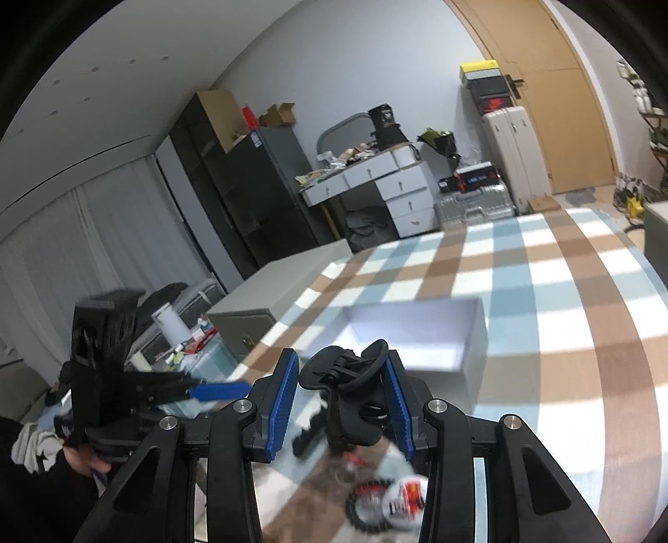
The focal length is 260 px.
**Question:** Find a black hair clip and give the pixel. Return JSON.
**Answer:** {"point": [347, 395]}

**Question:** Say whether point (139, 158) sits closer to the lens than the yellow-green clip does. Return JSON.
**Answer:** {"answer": null}

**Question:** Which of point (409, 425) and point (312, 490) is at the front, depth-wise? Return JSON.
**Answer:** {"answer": "point (409, 425)"}

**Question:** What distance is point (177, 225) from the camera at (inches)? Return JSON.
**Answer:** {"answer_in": 114.9}

